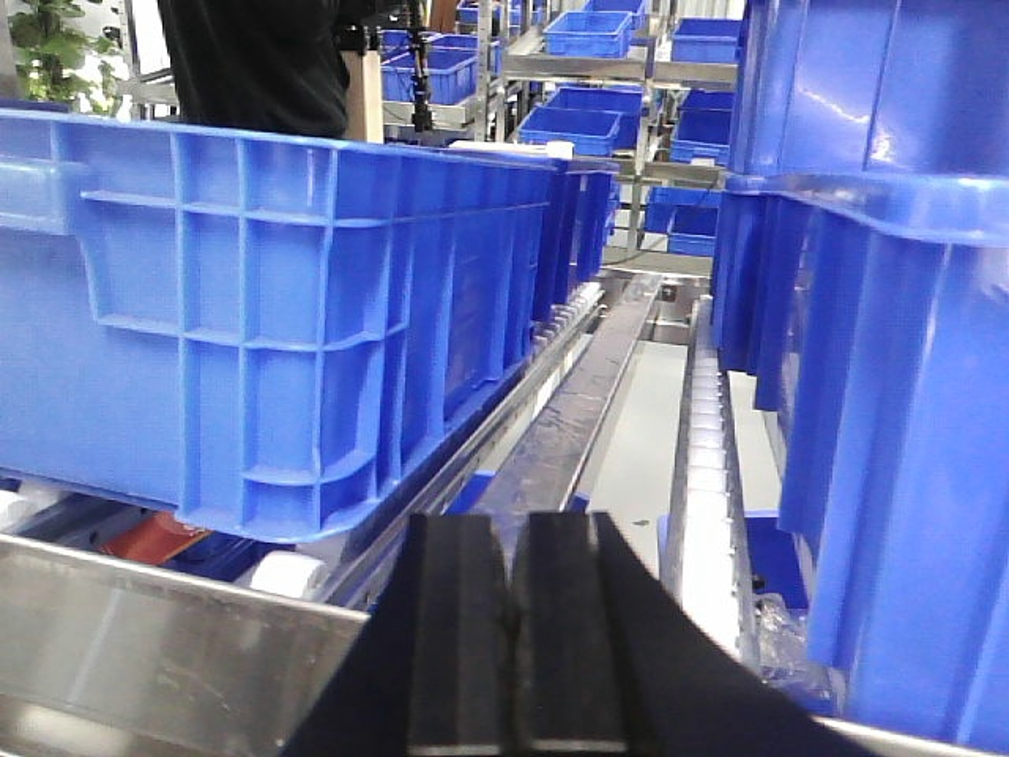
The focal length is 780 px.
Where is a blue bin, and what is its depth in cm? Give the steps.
Location: (286, 302)
Opposite edges: (265, 539), (304, 139)
Size in pixels = sqrt((304 - 265)^2 + (539 - 139)^2) = 402 px
Real size ≈ 16.0 cm
Depth = focal length * real size / size in pixels = 780 * 16.0 / 402 = 31.0 cm
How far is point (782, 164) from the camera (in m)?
0.649
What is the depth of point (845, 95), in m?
0.623
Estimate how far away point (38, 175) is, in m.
0.287
